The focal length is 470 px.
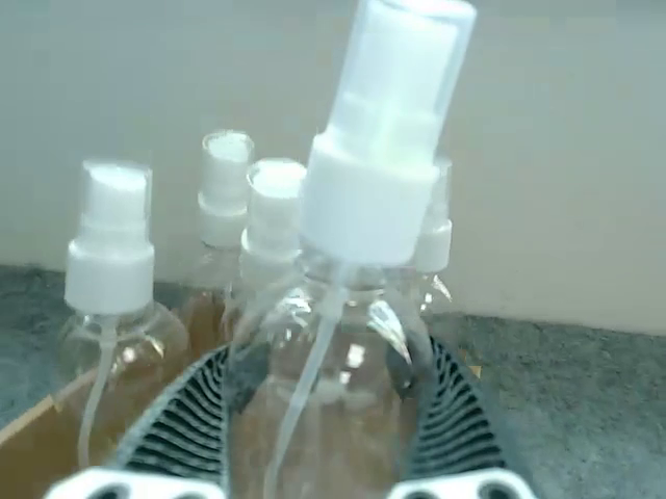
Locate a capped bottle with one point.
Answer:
(380, 199)

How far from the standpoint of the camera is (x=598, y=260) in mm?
310

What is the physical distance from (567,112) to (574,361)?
153mm

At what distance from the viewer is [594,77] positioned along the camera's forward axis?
0.261m

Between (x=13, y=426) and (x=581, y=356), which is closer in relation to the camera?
(x=13, y=426)

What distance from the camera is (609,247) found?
1.001 feet

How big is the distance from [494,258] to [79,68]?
11.53 inches

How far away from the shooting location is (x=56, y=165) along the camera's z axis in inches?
12.76

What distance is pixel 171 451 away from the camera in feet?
0.271

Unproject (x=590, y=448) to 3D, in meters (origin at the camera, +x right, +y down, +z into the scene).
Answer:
(0.123, 0.099, 0.234)

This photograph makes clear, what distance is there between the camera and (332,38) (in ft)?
0.883

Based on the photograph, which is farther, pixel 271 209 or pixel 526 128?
pixel 526 128

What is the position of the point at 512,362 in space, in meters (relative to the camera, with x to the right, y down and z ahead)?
(0.104, 0.070, 0.292)

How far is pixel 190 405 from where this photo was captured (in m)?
0.094

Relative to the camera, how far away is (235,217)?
0.167 m

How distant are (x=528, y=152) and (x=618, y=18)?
81 millimetres

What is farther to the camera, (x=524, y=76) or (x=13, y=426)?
(x=524, y=76)

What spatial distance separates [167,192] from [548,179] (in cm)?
25.1
